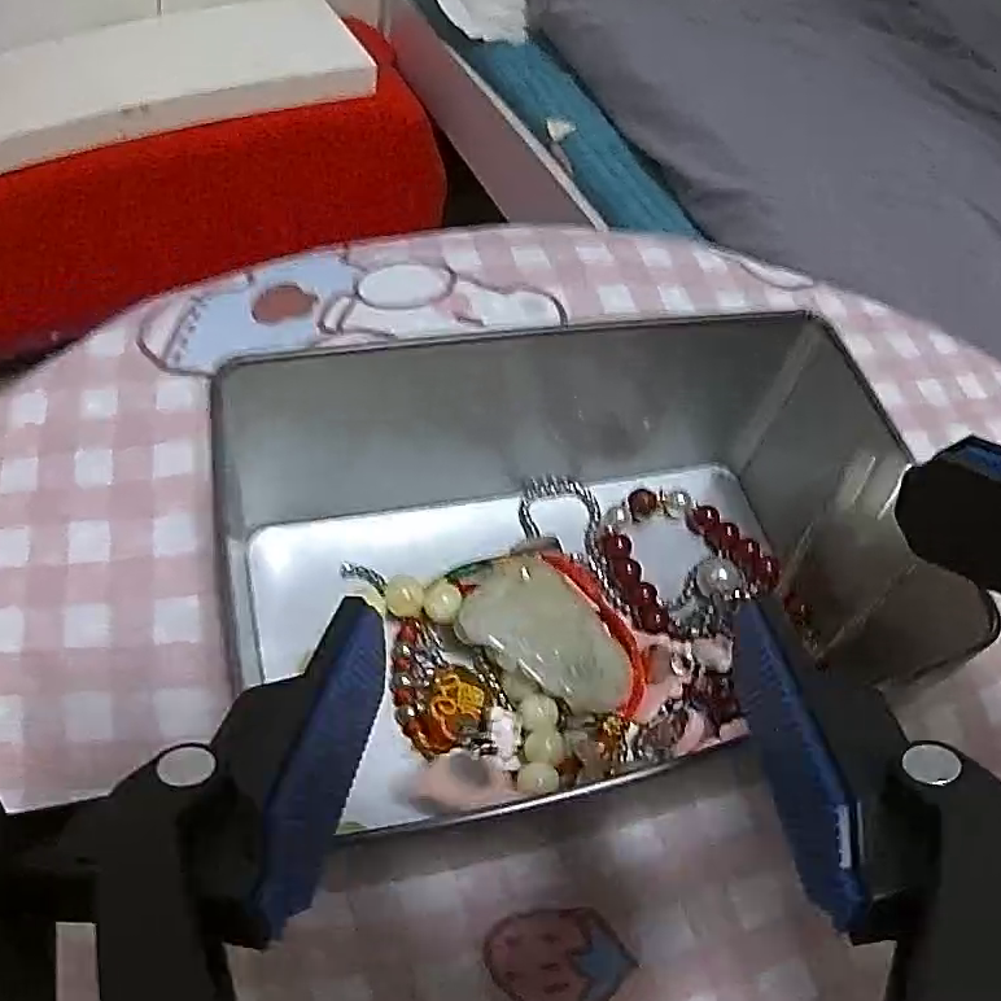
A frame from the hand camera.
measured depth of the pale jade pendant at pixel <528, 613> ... 176 mm.
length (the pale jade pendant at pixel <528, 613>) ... 43 mm.
